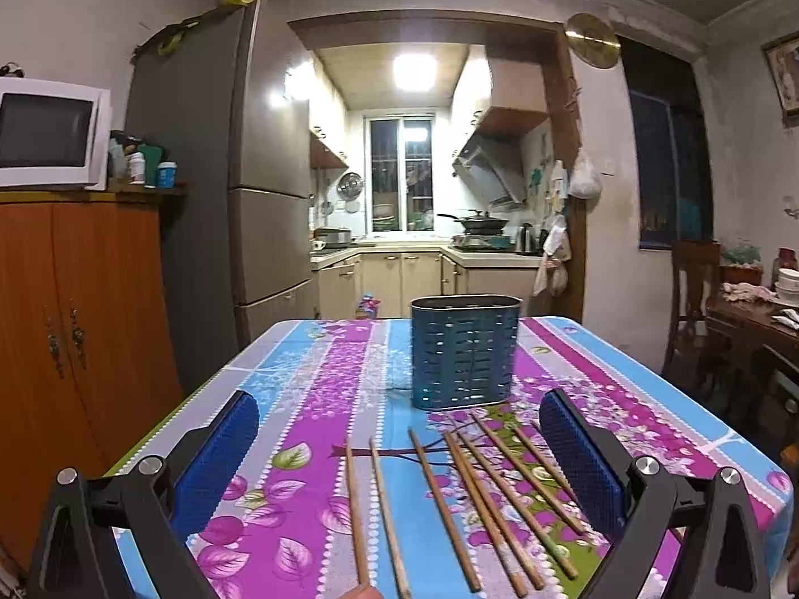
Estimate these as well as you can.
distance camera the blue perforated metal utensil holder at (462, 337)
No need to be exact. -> 426 millimetres or so.
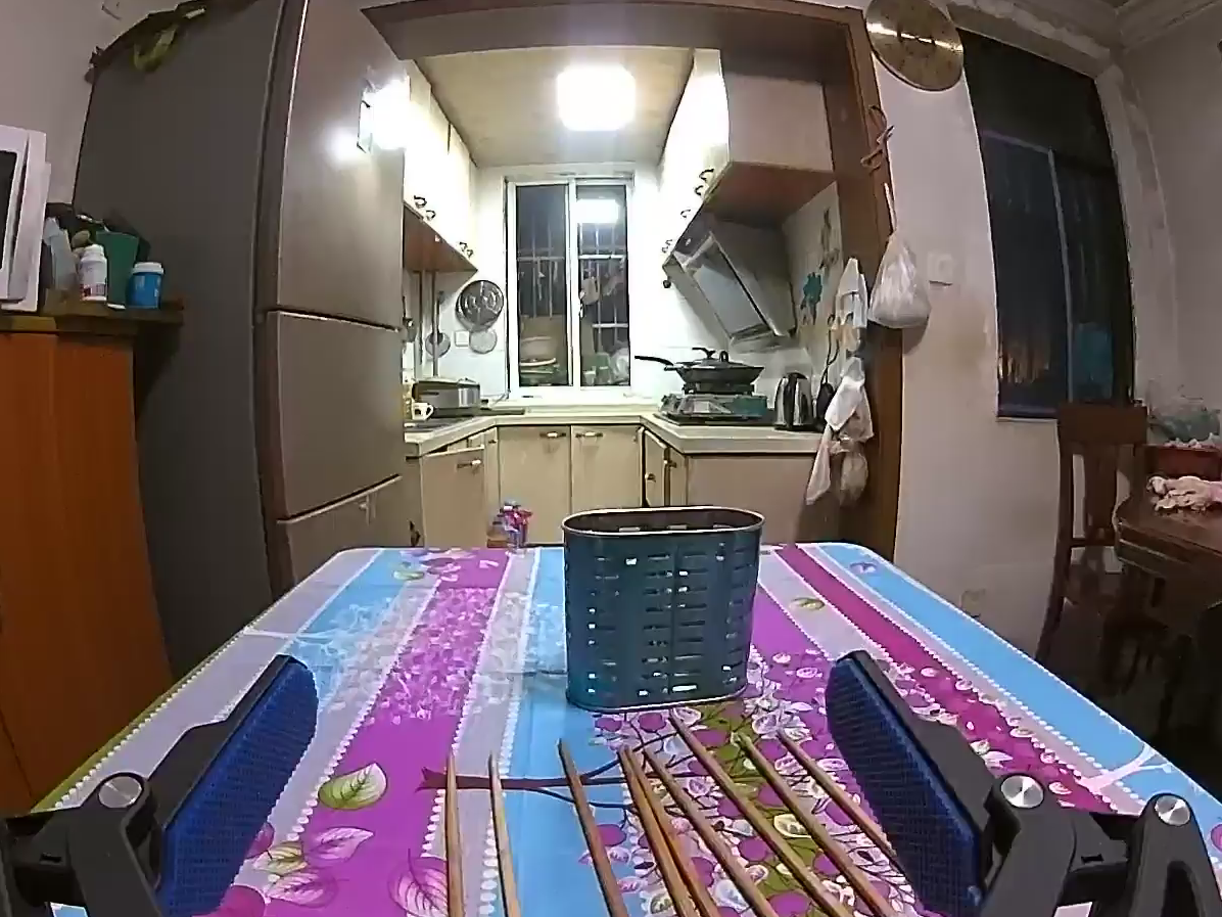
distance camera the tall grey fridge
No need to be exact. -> 897 millimetres or so.
